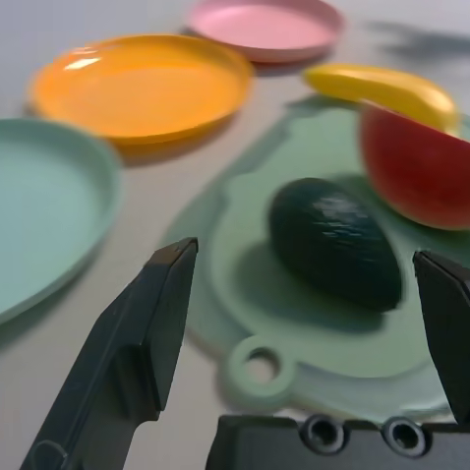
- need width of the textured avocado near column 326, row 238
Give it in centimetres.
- 4.8cm
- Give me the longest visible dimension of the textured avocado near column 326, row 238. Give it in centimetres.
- 7.9cm
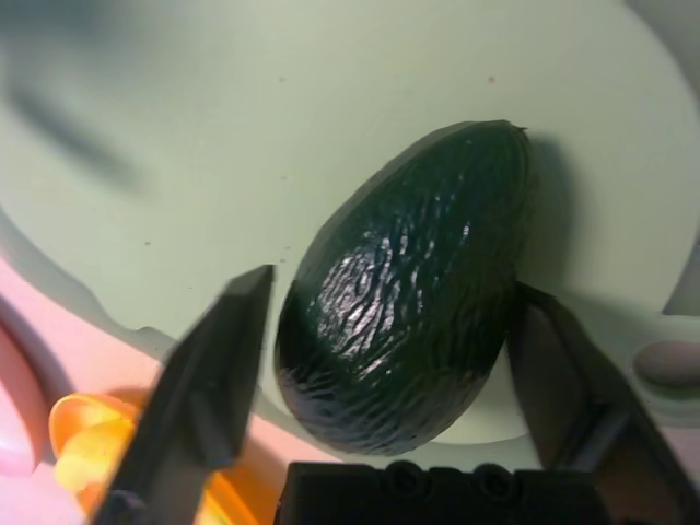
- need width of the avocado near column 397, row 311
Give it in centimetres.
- 4.8cm
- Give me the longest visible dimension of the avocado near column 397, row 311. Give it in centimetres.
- 7.9cm
